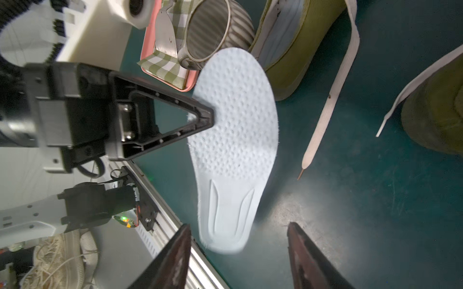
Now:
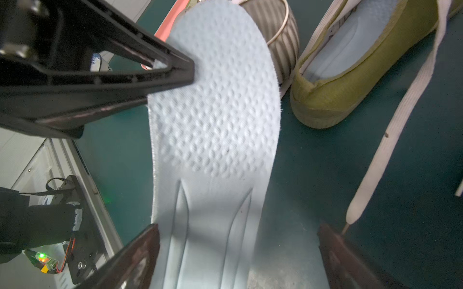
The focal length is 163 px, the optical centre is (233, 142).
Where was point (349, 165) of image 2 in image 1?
[303, 126]
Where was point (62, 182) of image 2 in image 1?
[119, 171]
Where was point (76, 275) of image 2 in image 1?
[146, 226]
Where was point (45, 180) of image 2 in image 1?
[108, 172]
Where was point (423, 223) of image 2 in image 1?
[352, 159]
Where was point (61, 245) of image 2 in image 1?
[132, 210]
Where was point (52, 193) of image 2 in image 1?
[116, 180]
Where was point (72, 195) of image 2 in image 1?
[128, 179]
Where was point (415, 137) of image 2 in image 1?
[351, 94]
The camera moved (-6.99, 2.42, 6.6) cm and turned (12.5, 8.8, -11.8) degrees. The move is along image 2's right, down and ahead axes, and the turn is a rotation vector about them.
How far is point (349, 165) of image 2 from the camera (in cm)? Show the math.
In image 1: (303, 126)
Lens distortion: small
With the camera's turn undone = (303, 126) rotated by (-12.5, -8.8, 11.8) degrees = (274, 173)
Shift in x = 274 - 349 = -75 px
Pixels from centre = 274 - 233 = 41 px
Depth = (focal length · move right - pixels from centre · move ahead) / shift = (163 · (-6.99) - 41 · 6.6) / (-75) = (-1139.37 - 270.6) / (-75) = -1409.97 / (-75) = 18.8 cm
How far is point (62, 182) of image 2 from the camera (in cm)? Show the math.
In image 1: (119, 171)
Lens distortion: small
With the camera's turn undone = (119, 171) rotated by (-12.5, -8.8, 11.8) degrees = (61, 184)
Shift in y = 184 - 182 = 2 px, too small to triangulate
Estimated depth ≈ 35.8 cm
